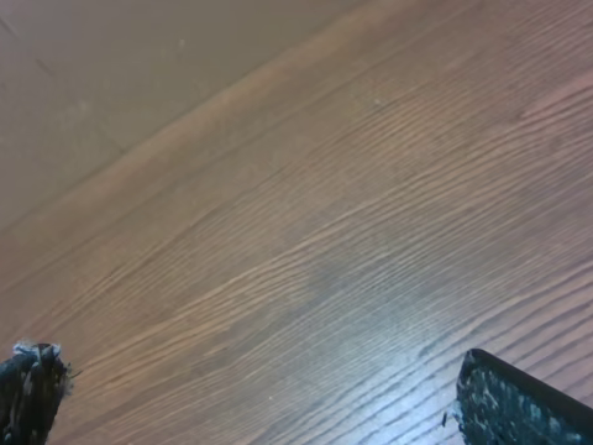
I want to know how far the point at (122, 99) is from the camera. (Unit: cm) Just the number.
65.0
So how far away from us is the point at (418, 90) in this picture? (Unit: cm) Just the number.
52.4
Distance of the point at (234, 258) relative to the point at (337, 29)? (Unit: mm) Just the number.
440
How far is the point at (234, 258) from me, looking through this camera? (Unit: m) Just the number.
0.480
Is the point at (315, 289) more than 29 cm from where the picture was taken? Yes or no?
yes
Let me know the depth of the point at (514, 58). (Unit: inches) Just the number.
19.5
